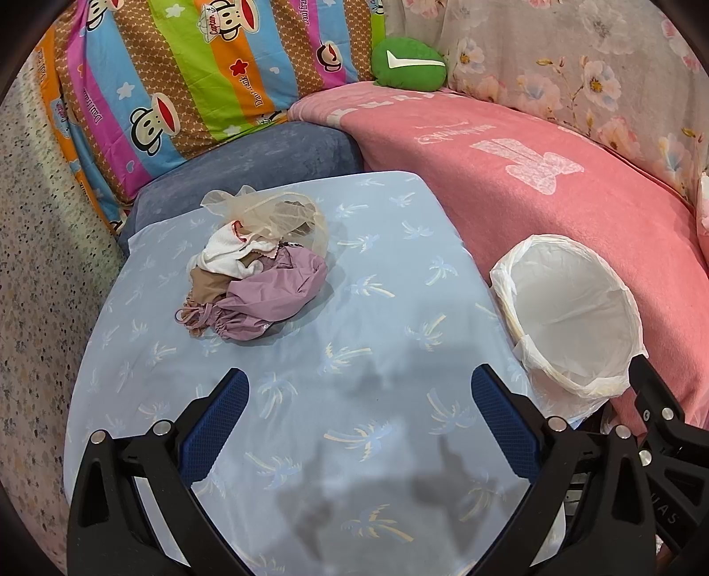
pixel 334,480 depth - 0.193 m
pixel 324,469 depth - 0.199 m
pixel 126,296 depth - 0.368 m
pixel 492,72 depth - 0.745 m
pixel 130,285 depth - 0.387 m
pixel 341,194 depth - 0.471 m
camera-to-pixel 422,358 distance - 0.262 m
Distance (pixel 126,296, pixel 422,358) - 0.511 m
